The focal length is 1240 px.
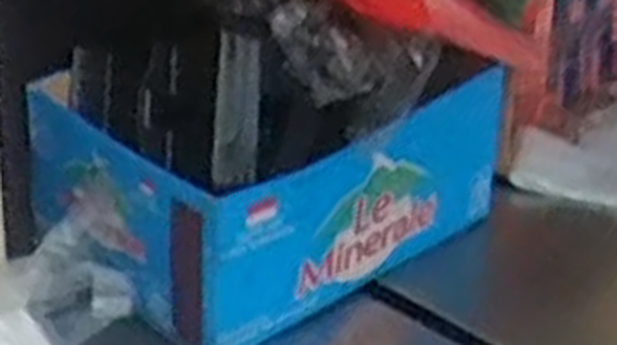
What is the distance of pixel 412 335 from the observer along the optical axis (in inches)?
43.75

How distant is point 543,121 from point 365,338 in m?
0.427

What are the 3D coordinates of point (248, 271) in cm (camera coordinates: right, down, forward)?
(-5.0, 8.2, 101.9)

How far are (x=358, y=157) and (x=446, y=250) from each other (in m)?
0.316

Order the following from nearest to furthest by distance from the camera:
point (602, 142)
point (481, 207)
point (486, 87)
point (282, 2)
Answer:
1. point (282, 2)
2. point (486, 87)
3. point (481, 207)
4. point (602, 142)

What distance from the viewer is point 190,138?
1.005 meters

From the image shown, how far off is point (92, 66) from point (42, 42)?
1.91 inches

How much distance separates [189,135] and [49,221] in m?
0.167

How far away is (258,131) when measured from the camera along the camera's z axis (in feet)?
3.193

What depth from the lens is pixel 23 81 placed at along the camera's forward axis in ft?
3.583

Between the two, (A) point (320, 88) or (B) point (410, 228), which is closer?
(A) point (320, 88)

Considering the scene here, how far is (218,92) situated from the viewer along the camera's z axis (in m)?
0.977

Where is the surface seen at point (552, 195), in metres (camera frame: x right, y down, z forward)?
(0.258, 0.025, 1.330)

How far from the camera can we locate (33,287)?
929 millimetres

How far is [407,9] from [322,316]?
0.293 metres

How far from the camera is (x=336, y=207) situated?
3.462 ft

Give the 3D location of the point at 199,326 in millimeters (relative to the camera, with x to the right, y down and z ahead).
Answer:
(-92, 131, 1047)

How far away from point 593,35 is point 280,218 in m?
0.664

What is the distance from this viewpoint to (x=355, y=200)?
107.5cm

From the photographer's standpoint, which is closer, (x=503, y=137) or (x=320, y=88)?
(x=320, y=88)

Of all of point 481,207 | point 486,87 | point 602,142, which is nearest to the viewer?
point 486,87

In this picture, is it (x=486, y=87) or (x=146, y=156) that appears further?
(x=486, y=87)

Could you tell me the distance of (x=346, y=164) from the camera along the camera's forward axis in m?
1.027
